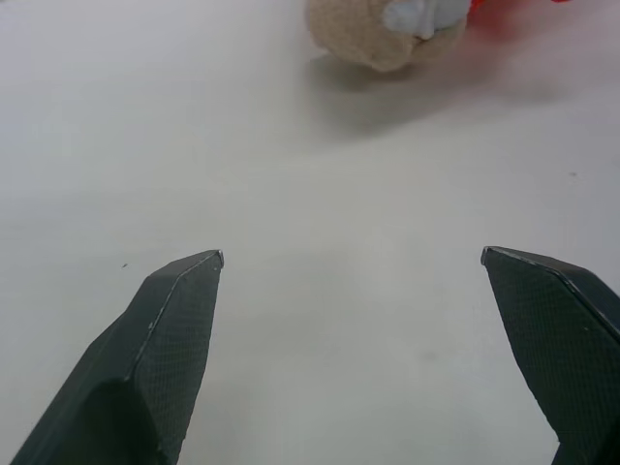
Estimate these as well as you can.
Determine whether the charm at 387,33 is positioned at a distance of less than 40 cm from the camera.
A: Yes
B: No
A
From the camera, how far is the spot at 174,333?
A: 6.9 cm
B: 10.7 cm
A
Is the spot at 544,380 at less than 5 cm from the camera?
A: No
B: Yes
A
Which of the two, the spot at 606,387 or the spot at 191,263, is further from the camera?
A: the spot at 191,263
B: the spot at 606,387
A
How far off is the spot at 170,327 from whoever took this picture?
A: 3.8 cm
B: 11.9 cm
C: 21.0 cm
D: 6.7 cm
D
